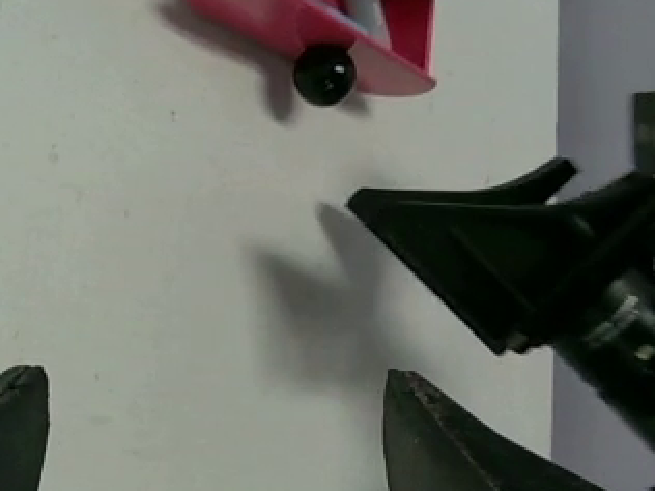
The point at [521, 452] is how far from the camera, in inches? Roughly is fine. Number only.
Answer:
4
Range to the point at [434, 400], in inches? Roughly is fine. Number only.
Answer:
5
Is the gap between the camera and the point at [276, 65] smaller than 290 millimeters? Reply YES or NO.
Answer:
NO.
